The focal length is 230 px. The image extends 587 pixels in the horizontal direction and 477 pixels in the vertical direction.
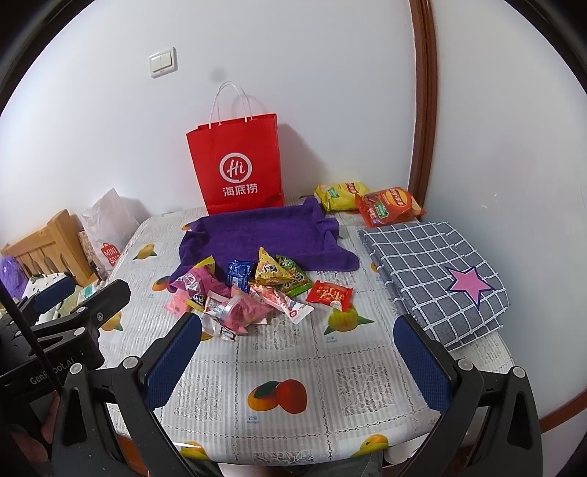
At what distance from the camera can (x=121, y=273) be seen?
466 mm

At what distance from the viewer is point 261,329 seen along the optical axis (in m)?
0.355

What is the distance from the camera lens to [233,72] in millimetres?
464

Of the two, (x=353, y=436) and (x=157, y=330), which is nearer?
(x=353, y=436)

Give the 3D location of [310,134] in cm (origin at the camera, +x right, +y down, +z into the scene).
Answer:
(3.9, -34.5, 61.2)

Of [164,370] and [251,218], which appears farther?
[251,218]

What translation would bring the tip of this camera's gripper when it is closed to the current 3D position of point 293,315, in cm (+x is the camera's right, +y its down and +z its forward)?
(-0.8, 6.2, 20.1)

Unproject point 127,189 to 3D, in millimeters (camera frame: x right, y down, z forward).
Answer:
(-621, -220, 625)

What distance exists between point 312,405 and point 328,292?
0.634 feet

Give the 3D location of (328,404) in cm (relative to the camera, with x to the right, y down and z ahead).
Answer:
(4.1, 21.0, 25.2)

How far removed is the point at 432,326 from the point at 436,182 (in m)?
0.537

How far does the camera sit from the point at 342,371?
0.948ft

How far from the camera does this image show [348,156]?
66.4 cm

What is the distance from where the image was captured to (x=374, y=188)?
0.742 meters

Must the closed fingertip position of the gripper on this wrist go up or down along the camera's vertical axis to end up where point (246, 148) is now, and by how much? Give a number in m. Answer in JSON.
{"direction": "up", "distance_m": 0.286}

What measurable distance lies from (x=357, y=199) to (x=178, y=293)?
0.501 m

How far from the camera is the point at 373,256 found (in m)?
0.461

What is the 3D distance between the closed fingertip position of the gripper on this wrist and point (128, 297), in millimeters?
117

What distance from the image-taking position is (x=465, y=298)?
0.324m

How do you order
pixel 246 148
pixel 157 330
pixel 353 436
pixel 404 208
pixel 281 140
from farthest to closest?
pixel 281 140
pixel 404 208
pixel 246 148
pixel 157 330
pixel 353 436

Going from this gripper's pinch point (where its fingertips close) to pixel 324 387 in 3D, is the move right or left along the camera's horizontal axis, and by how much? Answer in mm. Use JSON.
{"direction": "right", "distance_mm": 37}

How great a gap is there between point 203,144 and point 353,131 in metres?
0.441

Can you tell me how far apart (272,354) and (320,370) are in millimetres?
76

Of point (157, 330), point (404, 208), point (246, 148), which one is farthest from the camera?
point (404, 208)

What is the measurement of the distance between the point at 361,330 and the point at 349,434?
17.1 centimetres

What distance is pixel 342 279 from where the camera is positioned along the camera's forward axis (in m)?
0.434

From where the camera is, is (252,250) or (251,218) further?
(251,218)
